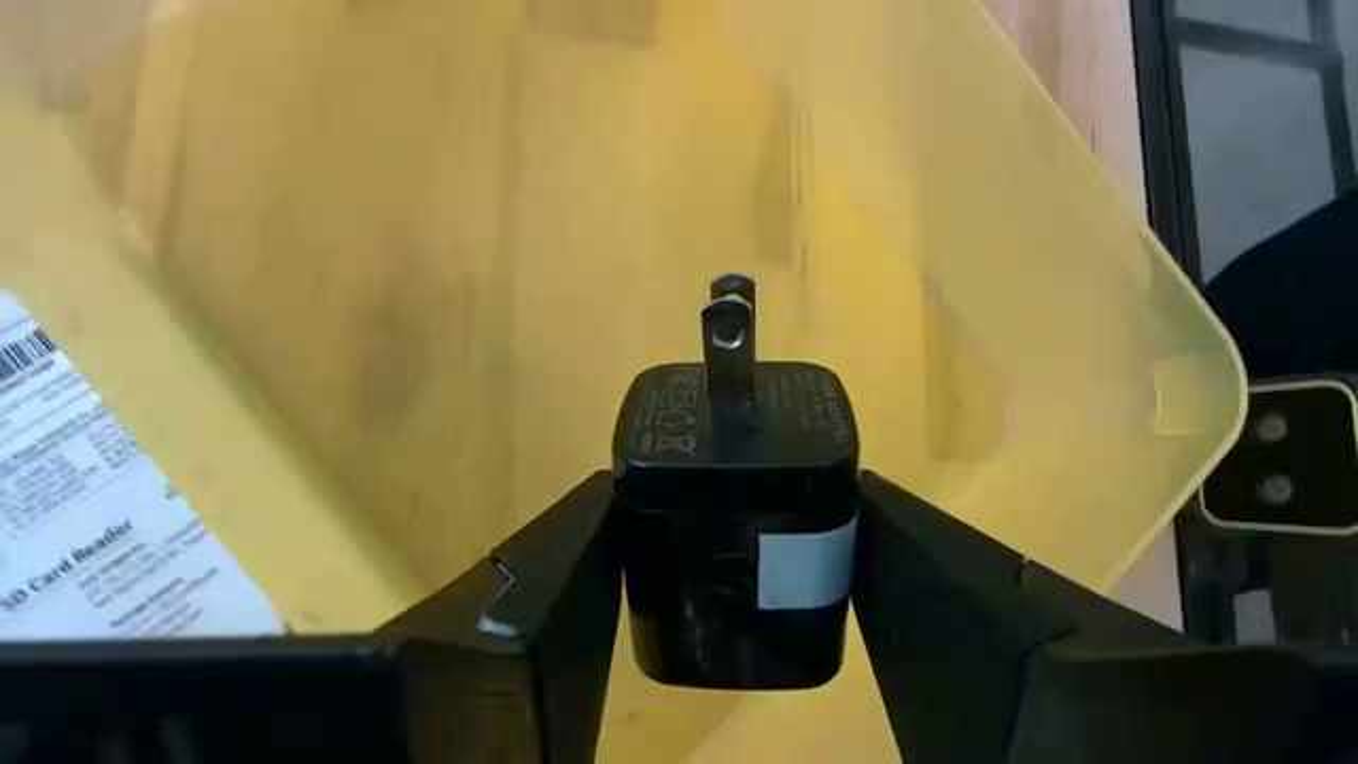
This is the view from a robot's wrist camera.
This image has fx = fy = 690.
**Question:** What distance separates the black plug adapter at (739, 521) from the camera? Give it in centimeters. Just the number.
**Answer:** 8.9

**Question:** I'm wondering whether the black plug adapter at (739, 521) is less wide than 1.8 cm. Return a boolean.
**Answer:** False

**Question:** So how long's the black plug adapter at (739, 521)? Give it in centimeters. Just the number.
**Answer:** 5.9

